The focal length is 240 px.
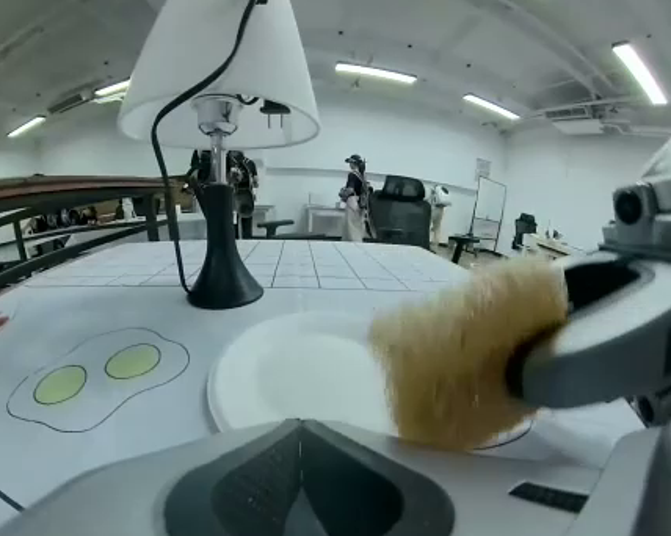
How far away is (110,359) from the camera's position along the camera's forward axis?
0.428ft

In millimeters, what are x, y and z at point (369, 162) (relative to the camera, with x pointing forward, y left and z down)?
(4801, -717, -2169)

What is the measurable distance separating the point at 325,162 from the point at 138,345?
4972 millimetres

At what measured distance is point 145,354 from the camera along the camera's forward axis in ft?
0.479

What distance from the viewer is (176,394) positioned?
11.8 centimetres

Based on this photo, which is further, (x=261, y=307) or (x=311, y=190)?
(x=311, y=190)

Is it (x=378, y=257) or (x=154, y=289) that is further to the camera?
(x=378, y=257)

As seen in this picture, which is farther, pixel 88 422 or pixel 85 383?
pixel 85 383

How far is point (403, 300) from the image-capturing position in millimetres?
317

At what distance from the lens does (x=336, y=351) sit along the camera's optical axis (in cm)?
18.5

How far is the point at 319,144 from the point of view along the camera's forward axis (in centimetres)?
449.4

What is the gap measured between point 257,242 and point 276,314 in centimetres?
43.6

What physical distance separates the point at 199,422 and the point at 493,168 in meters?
7.194

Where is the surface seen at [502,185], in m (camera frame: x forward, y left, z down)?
(5.347, -4.110, -2.094)

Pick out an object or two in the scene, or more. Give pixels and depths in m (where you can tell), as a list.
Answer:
- scrubber (463, 362)
- plate (289, 372): 0.155 m

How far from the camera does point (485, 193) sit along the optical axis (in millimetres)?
5135

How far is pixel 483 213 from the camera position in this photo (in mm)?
5258

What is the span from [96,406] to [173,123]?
301mm
